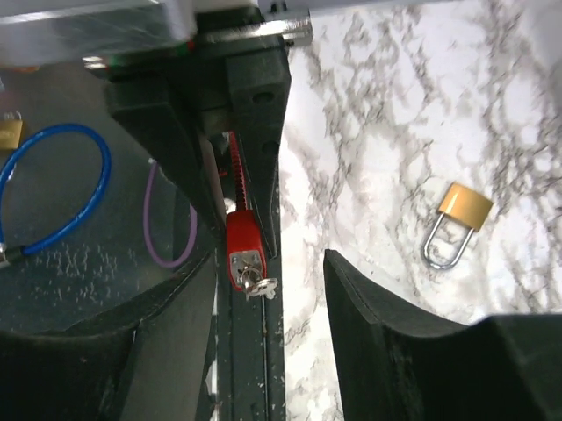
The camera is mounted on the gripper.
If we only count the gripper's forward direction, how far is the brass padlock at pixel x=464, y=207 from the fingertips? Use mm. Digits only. 207
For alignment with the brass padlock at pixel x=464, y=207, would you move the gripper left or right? right
